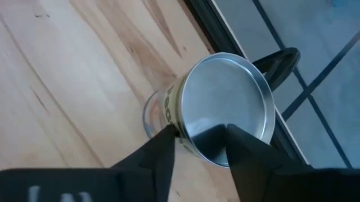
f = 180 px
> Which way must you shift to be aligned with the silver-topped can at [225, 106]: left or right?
right
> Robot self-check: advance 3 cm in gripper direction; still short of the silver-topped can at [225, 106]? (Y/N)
N
